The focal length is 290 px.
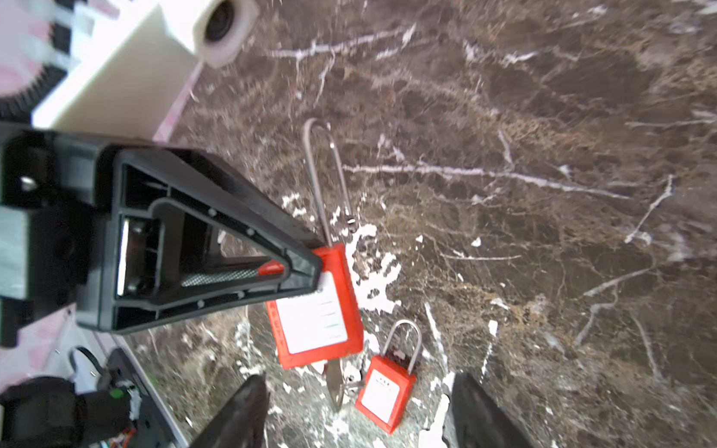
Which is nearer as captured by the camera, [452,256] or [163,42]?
[163,42]

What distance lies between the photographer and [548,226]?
0.24 metres

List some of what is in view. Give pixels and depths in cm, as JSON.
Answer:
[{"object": "held padlock", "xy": [314, 310], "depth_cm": 12.8}, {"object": "silver key", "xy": [335, 385], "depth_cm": 28.7}]

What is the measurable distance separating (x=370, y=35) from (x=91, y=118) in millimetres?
359

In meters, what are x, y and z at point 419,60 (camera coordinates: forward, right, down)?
(0.338, 0.071, -0.178)

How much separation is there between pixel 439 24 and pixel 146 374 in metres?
0.60

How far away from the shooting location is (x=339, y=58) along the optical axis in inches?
15.77

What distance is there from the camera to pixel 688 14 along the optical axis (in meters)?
0.23

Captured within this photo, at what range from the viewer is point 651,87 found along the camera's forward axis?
231mm

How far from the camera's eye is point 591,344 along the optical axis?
0.21 metres

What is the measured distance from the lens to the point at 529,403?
21.9cm

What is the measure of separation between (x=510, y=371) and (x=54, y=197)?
0.28m

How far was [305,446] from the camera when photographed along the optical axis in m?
0.29

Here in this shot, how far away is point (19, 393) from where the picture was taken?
0.31m

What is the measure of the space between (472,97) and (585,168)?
121 mm

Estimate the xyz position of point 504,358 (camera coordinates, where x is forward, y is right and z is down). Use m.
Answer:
(0.233, 0.118, 0.102)

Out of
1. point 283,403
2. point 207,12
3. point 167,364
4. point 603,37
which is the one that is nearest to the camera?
point 207,12

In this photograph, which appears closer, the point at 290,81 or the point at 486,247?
the point at 486,247
